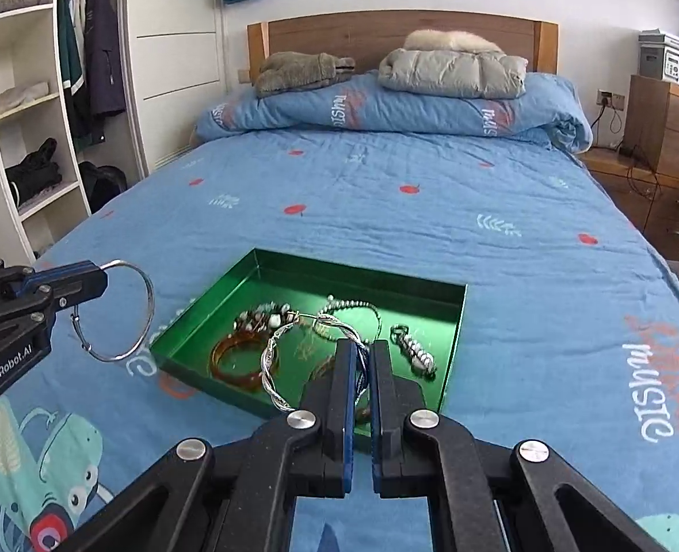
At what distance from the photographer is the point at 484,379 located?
1.074 feet

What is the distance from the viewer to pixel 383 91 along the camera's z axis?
116.5cm

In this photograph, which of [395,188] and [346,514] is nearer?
[346,514]

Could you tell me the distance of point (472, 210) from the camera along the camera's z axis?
25.73 inches

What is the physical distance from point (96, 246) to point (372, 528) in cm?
73.6

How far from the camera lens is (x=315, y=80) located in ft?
4.02

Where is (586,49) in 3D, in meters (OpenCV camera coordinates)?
(1.194, -1.095, 1.148)

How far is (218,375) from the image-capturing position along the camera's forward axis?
341 millimetres

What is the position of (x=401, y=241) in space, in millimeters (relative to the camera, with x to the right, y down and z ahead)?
(101, -56, 570)

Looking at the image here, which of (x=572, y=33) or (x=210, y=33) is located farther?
(x=210, y=33)

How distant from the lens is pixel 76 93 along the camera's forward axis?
99.7 cm

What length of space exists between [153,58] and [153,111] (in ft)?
0.85

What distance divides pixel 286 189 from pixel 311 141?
44.1cm

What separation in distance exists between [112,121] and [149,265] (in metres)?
1.25

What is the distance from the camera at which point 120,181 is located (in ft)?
4.70

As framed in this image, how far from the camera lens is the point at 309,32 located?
148.1 cm

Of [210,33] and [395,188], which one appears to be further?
[210,33]

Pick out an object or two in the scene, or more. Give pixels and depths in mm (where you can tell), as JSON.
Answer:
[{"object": "twisted silver rope bangle", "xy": [269, 362]}, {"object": "blue quilted bedspread", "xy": [468, 221], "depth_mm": 614}, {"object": "shallow glossy green rectangular tray", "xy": [307, 266], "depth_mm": 479}]
